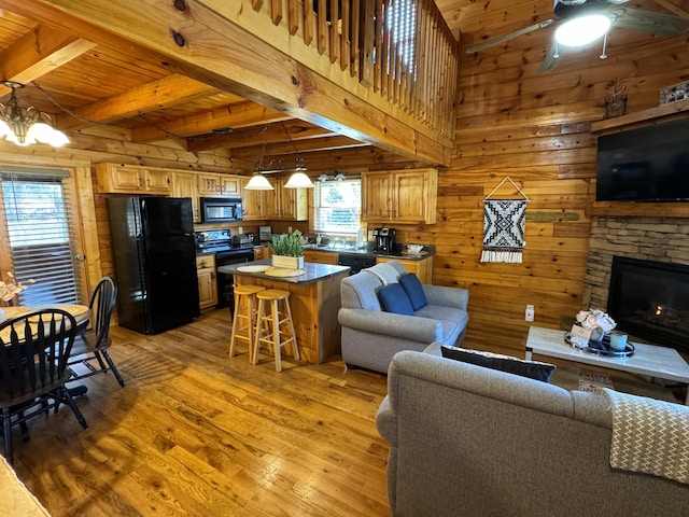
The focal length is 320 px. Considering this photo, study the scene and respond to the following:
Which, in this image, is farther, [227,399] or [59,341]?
[227,399]

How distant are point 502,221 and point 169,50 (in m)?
3.95

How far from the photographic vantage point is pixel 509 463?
1.28m

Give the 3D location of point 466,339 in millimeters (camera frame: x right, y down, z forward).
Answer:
(1590, 1058, 4219)

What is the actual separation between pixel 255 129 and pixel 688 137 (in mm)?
4312

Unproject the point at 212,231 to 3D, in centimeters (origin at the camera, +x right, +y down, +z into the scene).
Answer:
(-219, -46, 538)

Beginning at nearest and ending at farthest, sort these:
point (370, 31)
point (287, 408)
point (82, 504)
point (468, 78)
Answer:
1. point (82, 504)
2. point (370, 31)
3. point (287, 408)
4. point (468, 78)

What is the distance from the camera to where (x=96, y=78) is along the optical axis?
8.84 ft

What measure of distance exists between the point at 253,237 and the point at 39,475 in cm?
434

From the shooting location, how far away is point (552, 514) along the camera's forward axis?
1236 millimetres

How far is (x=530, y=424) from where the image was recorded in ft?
4.01

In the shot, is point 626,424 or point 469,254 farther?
point 469,254

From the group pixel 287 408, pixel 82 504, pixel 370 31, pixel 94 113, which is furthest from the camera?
pixel 94 113

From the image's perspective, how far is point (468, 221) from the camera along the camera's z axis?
4.34 m

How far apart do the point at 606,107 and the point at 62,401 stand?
5564 mm

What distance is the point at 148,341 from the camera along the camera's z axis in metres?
3.83

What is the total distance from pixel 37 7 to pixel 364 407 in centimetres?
283

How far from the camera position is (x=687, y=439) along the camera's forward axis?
1030 mm

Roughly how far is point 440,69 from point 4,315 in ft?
14.5

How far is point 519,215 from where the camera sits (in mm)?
4020

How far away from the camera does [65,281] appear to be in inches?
153

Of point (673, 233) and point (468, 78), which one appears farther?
point (468, 78)

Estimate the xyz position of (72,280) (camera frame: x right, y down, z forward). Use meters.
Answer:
(-3.31, 0.27, 3.95)
